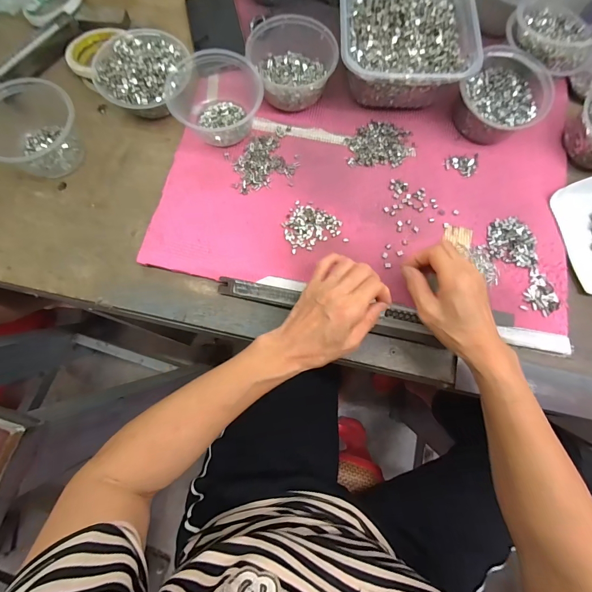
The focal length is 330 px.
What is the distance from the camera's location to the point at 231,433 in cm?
53.6

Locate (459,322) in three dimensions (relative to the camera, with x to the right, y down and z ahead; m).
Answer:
(0.154, 0.025, 0.311)

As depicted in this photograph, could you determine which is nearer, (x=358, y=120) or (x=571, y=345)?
(x=571, y=345)

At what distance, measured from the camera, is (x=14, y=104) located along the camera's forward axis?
0.449 meters

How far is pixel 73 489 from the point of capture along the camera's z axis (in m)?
0.279

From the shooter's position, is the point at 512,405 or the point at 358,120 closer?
the point at 512,405

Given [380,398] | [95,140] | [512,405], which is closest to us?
[512,405]

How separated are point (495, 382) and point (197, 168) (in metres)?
0.419

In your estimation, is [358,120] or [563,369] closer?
[563,369]

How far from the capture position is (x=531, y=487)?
0.294 metres

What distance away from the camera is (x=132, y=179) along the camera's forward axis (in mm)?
440

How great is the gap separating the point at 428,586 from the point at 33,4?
0.876 metres

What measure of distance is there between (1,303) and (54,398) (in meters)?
0.434

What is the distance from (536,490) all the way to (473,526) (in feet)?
0.919

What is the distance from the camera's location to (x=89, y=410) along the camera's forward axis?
537 mm

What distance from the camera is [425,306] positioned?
0.332 m

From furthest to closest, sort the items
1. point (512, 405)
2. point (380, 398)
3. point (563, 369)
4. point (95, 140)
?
point (380, 398) → point (95, 140) → point (563, 369) → point (512, 405)

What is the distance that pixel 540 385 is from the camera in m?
0.383

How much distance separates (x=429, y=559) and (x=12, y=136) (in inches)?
32.49

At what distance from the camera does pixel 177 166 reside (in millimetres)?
433

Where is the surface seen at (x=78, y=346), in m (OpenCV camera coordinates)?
(-0.601, 0.140, 0.913)

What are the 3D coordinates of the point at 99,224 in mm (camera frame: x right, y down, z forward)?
(-248, -90, 418)

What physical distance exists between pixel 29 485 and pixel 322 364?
1.488 ft
